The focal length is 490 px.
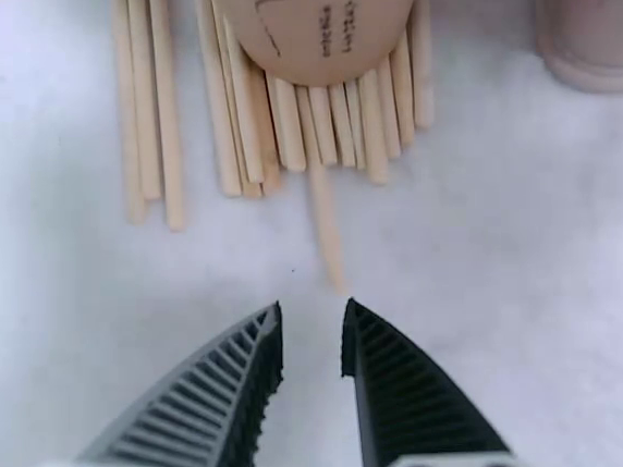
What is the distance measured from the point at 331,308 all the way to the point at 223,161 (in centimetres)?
7.0

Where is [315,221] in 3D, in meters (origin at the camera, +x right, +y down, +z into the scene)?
(0.001, -0.005, 0.192)

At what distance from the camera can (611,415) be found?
18.1cm

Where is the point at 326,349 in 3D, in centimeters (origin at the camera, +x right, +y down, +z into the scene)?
(0.6, 4.5, 19.1)

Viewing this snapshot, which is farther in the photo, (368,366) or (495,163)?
(495,163)

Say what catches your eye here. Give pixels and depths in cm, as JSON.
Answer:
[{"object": "chopsticks", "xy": [147, 108], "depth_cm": 19.4}]

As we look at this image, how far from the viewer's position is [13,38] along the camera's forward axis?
0.202m

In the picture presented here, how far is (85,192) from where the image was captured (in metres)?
0.199

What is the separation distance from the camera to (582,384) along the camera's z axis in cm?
18.2

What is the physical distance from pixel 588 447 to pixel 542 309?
2.04 inches

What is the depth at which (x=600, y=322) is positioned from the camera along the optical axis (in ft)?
0.596

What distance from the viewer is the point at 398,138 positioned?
0.184 metres

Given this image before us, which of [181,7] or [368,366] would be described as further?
[181,7]

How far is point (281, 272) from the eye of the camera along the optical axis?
0.193 m

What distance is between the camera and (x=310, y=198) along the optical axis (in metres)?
0.191

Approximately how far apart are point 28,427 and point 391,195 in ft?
0.568

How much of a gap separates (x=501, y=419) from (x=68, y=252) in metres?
0.179
